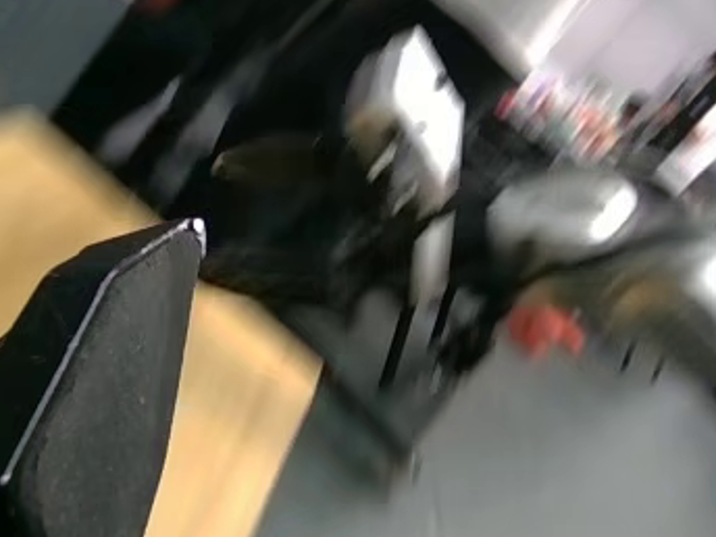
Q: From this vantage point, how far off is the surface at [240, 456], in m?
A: That's 0.493 metres.
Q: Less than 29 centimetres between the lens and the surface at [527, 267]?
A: nope
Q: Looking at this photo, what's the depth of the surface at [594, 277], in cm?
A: That's 38.4 centimetres.
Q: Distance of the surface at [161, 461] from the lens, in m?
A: Depth: 0.095 metres.
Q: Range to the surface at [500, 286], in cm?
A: 39.4 centimetres, roughly.
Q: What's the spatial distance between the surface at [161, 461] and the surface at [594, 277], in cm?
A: Roughly 31.9 centimetres in a straight line.
